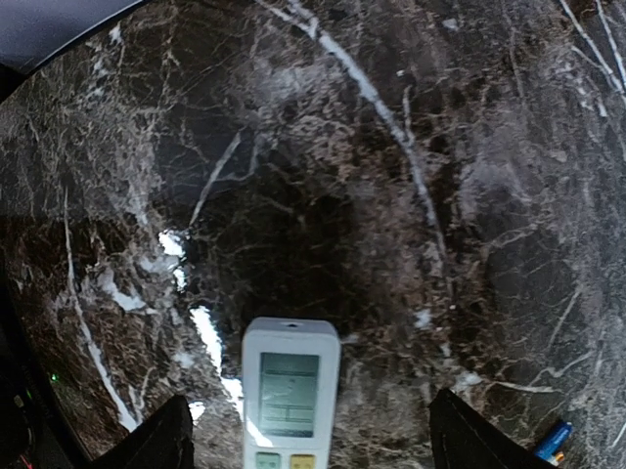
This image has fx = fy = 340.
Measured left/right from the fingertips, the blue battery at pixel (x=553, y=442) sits 14.2 cm right.
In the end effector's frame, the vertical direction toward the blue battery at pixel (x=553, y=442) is down.
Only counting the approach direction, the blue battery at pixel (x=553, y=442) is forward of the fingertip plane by 1.0 cm.
